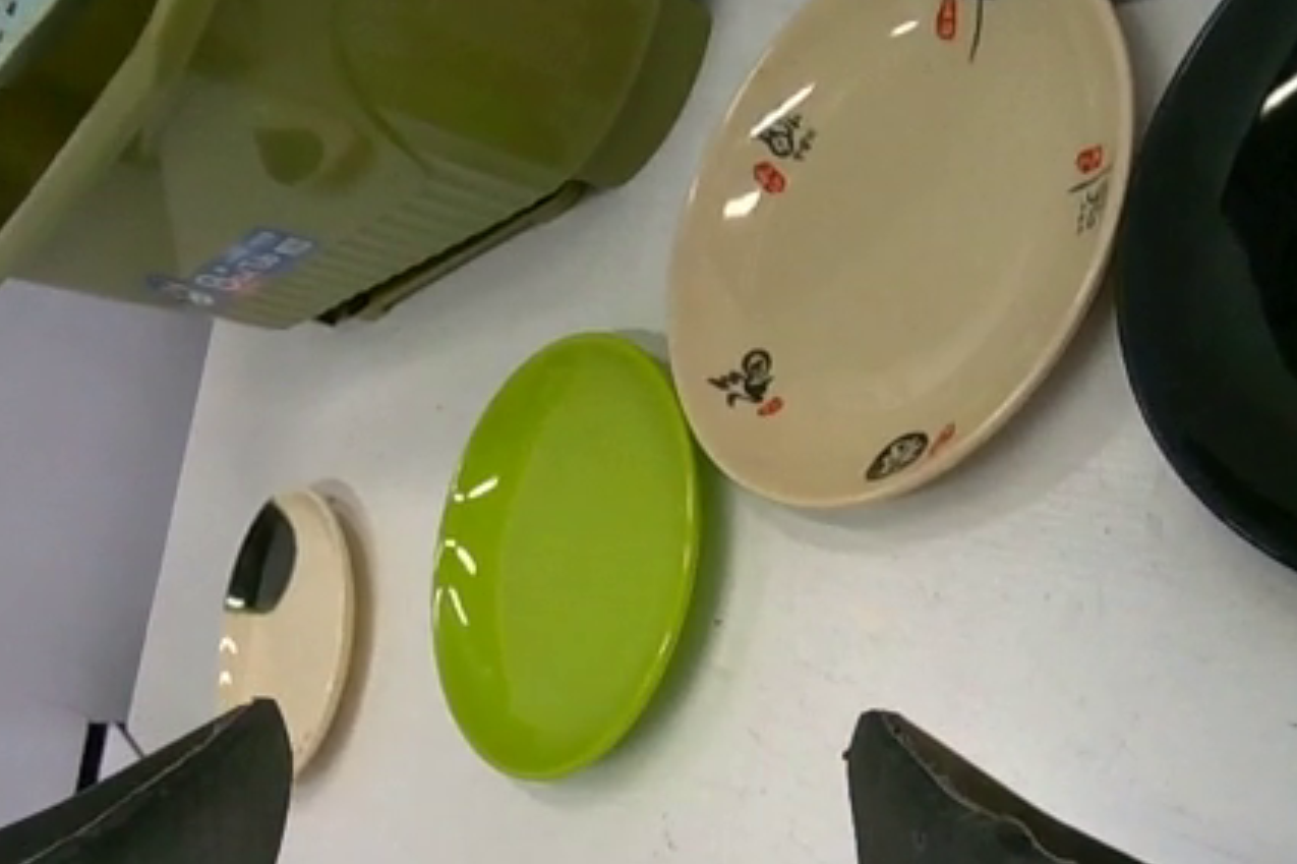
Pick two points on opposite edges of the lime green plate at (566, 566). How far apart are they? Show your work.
Real size ≈ 15.0 cm
Opposite edges: (527, 778), (607, 336)
Size in pixels = √((607 - 527)² + (778 - 336)²) = 449 px
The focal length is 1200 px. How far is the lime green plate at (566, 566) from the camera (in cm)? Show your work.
Depth = focal length · real size / size in pixels = 1200 · 15.0 / 449 = 40.1 cm
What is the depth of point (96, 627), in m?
0.837
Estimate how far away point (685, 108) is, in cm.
40.6
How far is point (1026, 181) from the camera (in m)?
0.287
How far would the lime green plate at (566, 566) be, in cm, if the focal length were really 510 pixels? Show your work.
Depth = focal length · real size / size in pixels = 510 · 15.0 / 449 = 17.0 cm
